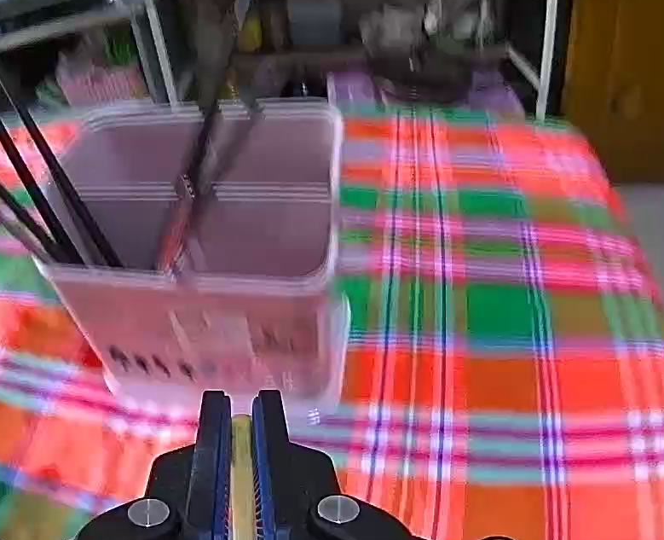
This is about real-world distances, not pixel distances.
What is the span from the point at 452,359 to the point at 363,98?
1206mm

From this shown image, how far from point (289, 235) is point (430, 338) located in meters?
0.123

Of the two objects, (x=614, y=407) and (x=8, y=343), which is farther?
(x=8, y=343)

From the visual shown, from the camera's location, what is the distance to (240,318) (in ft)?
0.776

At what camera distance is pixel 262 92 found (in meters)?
1.647

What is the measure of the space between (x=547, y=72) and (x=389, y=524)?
144.1cm

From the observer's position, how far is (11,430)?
27.6cm

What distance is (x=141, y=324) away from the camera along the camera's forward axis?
25.1 centimetres

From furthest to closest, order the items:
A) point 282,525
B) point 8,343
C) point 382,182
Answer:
1. point 382,182
2. point 8,343
3. point 282,525

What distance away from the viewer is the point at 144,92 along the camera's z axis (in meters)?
1.245

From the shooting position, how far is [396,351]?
31.9 centimetres

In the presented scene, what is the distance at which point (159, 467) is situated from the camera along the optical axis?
89 millimetres

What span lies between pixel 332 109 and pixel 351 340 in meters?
0.144

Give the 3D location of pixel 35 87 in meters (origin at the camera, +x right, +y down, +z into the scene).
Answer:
(-0.853, -0.551, 1.302)

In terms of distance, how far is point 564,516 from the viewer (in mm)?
233

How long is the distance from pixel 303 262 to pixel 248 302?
0.045m

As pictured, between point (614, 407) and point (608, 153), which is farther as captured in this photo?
point (608, 153)

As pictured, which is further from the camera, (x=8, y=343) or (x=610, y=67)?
(x=610, y=67)

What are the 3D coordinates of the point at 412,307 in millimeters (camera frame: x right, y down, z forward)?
(53, 24, 341)

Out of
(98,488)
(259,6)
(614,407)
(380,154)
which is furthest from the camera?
(259,6)

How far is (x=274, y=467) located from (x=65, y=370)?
277mm

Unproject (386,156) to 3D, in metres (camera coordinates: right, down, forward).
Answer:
(0.053, -0.106, 0.487)

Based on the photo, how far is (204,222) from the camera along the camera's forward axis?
254 mm
